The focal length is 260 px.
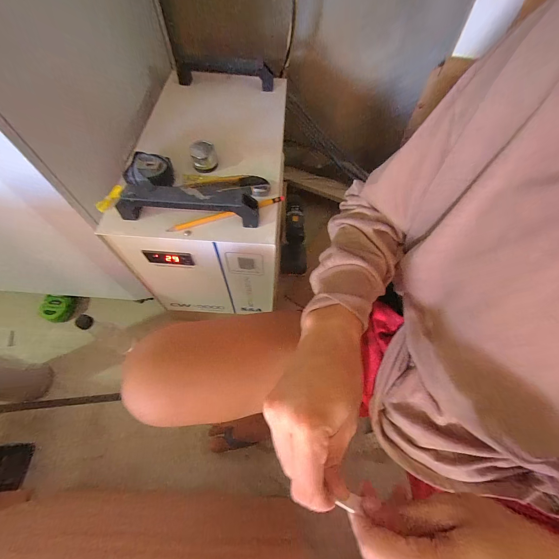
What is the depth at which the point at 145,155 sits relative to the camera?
1.365ft

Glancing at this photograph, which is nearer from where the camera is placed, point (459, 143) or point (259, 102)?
point (459, 143)

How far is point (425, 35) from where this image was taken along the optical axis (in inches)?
29.95

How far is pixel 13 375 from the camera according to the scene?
71.6 centimetres

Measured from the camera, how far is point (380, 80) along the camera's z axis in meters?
0.850

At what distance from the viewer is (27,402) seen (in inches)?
26.88

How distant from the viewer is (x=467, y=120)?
0.686 ft

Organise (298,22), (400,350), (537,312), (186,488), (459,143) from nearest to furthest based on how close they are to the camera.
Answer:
(537,312) < (459,143) < (400,350) < (186,488) < (298,22)

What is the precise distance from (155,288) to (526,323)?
56.3cm

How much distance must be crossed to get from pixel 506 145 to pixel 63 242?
25.83 inches

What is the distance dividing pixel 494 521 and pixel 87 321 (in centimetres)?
68.2

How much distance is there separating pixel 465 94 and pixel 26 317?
3.586 ft

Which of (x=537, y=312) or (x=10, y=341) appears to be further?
(x=10, y=341)

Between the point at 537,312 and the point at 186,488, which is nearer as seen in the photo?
the point at 537,312

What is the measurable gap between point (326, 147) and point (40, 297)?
3.440 ft

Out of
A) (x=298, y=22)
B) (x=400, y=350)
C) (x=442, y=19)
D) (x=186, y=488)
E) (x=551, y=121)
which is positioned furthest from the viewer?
(x=442, y=19)

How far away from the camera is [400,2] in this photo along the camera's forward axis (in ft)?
2.197

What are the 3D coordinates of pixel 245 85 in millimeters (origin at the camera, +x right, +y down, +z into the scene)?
(-74, -429, 581)

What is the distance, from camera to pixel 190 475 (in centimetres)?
60.7

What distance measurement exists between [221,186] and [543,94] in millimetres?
359

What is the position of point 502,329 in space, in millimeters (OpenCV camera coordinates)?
(186, 41, 220)

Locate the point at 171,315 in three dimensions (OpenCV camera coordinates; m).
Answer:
(-0.318, 0.106, 0.777)

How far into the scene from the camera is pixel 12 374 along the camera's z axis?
0.717 meters
